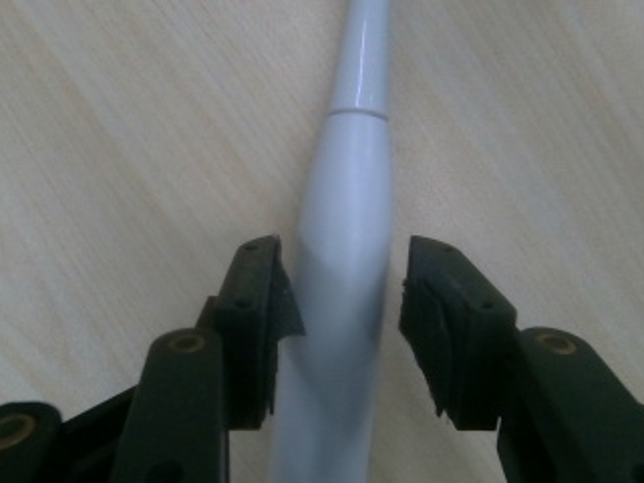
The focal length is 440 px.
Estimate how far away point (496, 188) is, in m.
0.132
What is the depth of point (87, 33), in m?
0.127
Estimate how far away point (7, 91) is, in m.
0.127
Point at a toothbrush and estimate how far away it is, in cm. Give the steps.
Location: (329, 359)
Endpoints: (299, 238), (389, 247)
Span in pixels = √((389 - 299)² + (247 - 238)²) = 90 px
True span ≈ 1.9 cm
Depth = focal length · true span / span in pixels = 440 · 1.9 / 90 = 9.3 cm
